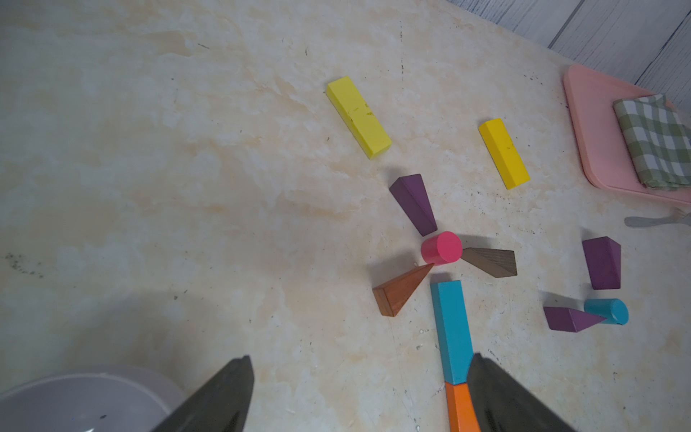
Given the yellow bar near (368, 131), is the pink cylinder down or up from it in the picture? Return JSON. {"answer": "down"}
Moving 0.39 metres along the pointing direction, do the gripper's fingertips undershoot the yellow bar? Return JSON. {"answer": false}
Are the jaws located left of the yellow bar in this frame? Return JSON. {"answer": true}
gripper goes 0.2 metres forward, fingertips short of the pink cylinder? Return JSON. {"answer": false}
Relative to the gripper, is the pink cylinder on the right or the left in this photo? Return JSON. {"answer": "right"}
